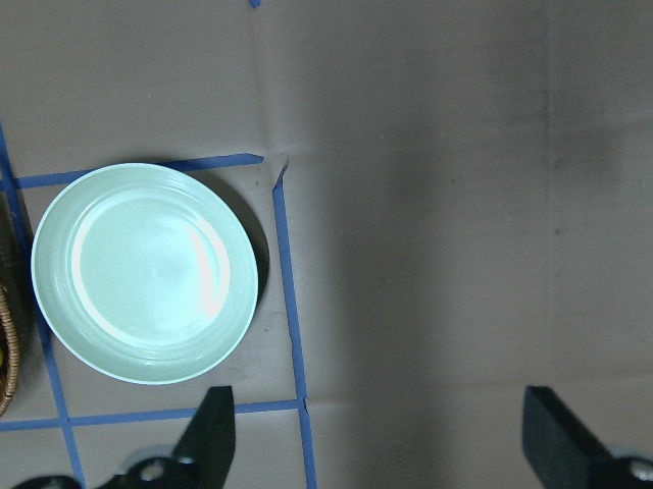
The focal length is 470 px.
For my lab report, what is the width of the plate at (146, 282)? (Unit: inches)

7.8 inches.

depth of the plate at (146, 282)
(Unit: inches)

17.0 inches.

